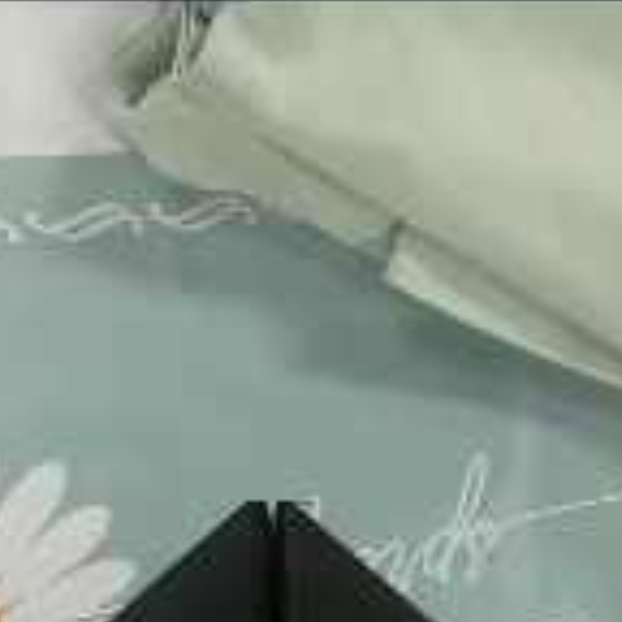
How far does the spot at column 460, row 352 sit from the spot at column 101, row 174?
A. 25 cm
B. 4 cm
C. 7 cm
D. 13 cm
D.
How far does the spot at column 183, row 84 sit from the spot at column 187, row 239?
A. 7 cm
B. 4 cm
B.
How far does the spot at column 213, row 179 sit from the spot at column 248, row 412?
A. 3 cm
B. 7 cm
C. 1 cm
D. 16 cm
B.
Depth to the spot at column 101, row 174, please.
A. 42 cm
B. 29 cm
B.
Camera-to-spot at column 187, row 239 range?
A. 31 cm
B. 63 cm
A.
